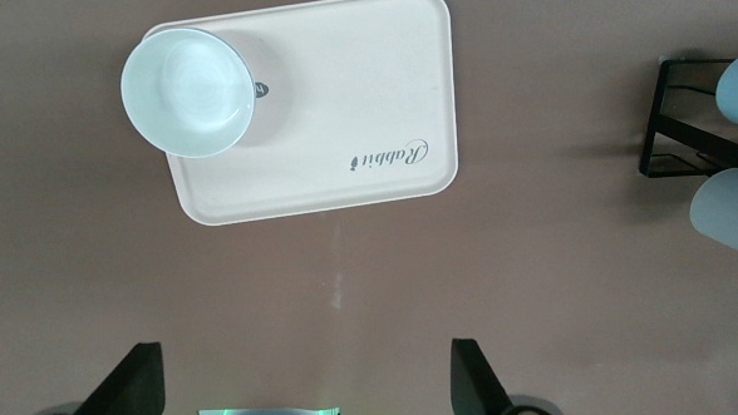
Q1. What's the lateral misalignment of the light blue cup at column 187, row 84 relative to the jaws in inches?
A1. 5.5 inches to the left

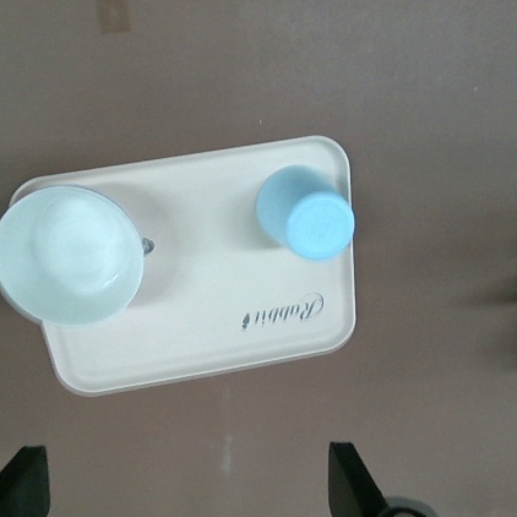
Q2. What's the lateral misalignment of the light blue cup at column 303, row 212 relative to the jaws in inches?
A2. 2.8 inches to the right

